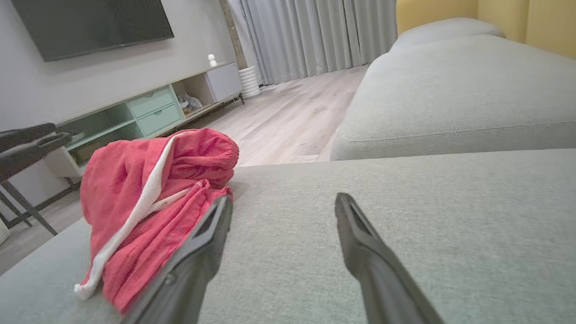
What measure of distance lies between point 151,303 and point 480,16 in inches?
101.89

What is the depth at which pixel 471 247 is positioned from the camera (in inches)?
7.01

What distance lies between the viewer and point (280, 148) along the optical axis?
60.30 inches

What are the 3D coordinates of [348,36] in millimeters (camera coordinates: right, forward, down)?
(752, 3335, -1558)

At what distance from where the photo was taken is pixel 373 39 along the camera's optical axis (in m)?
3.246

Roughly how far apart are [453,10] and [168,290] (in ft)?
9.137

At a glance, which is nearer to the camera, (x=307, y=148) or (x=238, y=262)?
(x=238, y=262)

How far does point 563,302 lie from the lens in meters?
0.130

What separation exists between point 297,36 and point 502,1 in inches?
100.40

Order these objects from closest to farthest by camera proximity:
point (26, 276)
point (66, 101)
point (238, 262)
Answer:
1. point (238, 262)
2. point (26, 276)
3. point (66, 101)

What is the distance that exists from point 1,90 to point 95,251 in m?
2.115

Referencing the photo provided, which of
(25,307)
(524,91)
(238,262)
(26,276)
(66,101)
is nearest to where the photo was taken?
(238,262)

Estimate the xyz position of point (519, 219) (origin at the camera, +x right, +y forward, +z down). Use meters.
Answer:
(0.175, 0.190, 0.043)

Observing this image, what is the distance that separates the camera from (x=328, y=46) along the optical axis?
3.481 meters

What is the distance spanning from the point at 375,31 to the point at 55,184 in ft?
11.522

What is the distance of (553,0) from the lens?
0.861m

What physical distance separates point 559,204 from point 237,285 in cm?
26.2

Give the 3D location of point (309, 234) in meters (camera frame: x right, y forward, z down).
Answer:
(0.020, 0.233, 0.067)

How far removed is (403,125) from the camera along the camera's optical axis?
0.514 metres

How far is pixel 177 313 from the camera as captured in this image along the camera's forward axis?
0.059m

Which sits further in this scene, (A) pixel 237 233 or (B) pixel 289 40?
(B) pixel 289 40

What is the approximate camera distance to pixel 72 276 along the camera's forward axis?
27.8 cm
